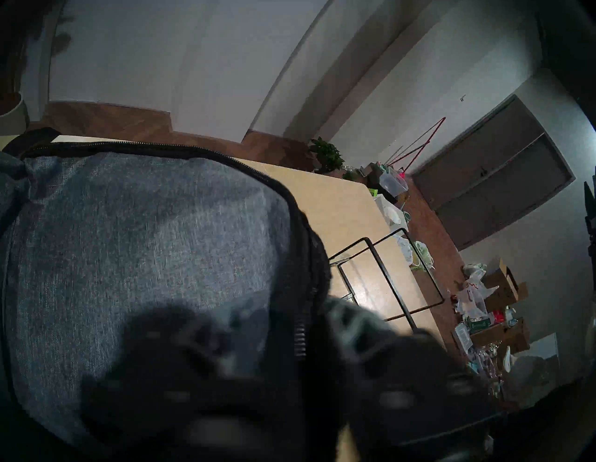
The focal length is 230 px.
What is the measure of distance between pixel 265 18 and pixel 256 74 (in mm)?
317

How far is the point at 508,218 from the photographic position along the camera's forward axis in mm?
2786

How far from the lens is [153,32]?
951mm

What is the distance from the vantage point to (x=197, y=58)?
40.66 inches

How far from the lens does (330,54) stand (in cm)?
147.3

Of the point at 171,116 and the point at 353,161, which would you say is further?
the point at 353,161

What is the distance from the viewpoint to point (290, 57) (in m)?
1.402

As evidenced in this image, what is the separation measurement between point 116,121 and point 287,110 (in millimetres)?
1228

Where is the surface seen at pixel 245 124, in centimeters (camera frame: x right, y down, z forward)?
(-33.7, -73.6, 153.7)

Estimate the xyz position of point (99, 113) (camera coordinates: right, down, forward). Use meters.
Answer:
(-1.139, -0.680, 1.097)

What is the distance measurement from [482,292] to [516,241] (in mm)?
1041

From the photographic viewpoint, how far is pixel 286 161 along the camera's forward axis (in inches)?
73.62

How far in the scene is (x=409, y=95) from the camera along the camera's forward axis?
1.823 m

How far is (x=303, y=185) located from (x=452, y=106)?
10.323 ft

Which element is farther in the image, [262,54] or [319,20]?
[319,20]

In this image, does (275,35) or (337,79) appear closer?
(275,35)

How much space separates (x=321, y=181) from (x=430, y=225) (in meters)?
3.369

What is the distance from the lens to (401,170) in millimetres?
3536

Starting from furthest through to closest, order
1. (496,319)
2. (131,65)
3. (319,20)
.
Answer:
(496,319)
(319,20)
(131,65)

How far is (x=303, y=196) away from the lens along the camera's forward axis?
462 mm

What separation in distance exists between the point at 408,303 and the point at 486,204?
3.690m

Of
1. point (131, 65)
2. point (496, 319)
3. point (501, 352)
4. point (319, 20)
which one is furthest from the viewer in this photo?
point (496, 319)

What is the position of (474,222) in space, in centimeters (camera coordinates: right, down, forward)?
(277.8, -10.2, 316.5)
